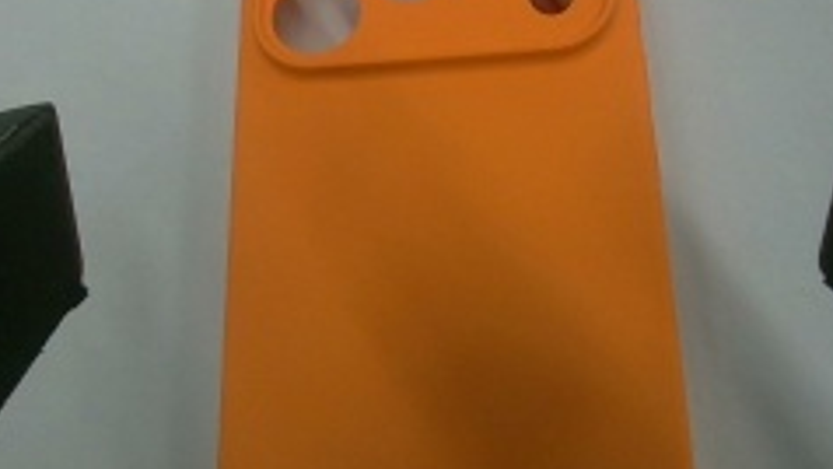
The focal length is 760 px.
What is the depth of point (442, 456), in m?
0.117
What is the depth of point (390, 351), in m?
0.123
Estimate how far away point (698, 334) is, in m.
0.128
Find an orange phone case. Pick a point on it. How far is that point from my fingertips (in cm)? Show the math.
Where the fingertips would meet: at (454, 187), depth ≈ 11.2 cm
Orange phone case: at (449, 302), depth ≈ 12.4 cm
Forward = object depth - fingertip depth = 12.4 - 11.2 = 1.2 cm
Right of the fingertips ≈ 0.0 cm
Down from the fingertips ≈ 2.0 cm
Straight-line distance = √(forward² + right² + down²) = √(1.2² + 0.0² + 2.0²) = 2.3 cm
